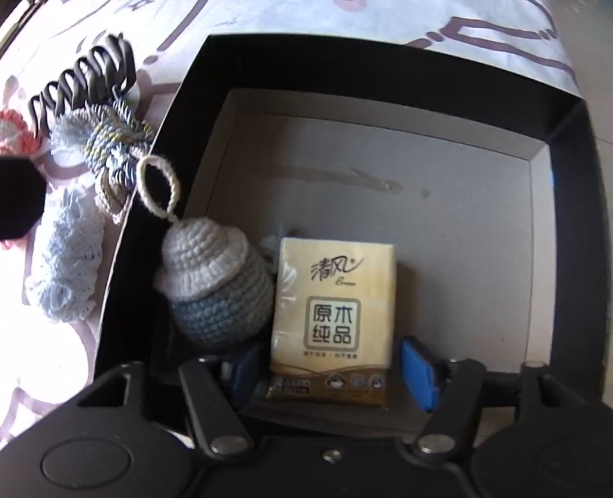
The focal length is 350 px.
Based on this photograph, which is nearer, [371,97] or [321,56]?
[321,56]

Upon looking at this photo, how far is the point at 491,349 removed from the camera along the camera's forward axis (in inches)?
6.45

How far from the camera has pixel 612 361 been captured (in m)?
0.150

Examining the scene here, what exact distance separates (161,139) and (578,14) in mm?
840

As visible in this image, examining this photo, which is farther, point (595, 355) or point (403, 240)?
point (403, 240)

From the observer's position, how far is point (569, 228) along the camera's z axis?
13.6 centimetres

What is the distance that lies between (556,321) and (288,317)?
12.8 cm

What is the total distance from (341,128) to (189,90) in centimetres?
9.2

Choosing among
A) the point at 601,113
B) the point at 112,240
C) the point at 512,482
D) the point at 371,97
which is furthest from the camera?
the point at 601,113

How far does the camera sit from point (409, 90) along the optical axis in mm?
165

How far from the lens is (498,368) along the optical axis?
0.160 m

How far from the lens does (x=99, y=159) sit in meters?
0.186

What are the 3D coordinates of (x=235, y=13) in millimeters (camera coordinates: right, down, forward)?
(-65, -202, 251)

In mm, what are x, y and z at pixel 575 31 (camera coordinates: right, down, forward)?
(510, -434, 439)

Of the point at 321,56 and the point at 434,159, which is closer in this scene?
the point at 321,56

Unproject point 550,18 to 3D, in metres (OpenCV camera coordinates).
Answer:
(0.238, -0.236, 0.234)

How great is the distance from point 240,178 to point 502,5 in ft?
0.958

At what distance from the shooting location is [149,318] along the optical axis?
149 millimetres

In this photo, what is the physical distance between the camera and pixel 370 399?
0.132m

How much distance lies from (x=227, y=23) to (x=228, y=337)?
0.826 feet

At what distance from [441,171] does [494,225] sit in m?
0.044

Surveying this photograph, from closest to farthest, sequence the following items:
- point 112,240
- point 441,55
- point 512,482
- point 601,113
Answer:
point 512,482 → point 441,55 → point 112,240 → point 601,113

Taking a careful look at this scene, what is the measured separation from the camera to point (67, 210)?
17.2cm
